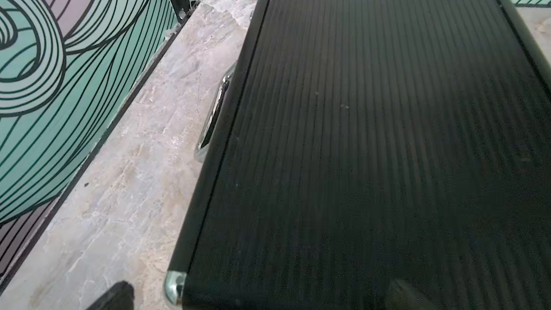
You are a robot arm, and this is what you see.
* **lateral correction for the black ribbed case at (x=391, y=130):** Right.
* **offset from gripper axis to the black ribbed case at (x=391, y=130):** 0.077 m right; 0.029 m up.
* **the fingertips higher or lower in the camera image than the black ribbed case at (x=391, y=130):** Lower.
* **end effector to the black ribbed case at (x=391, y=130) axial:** 0.073 m.
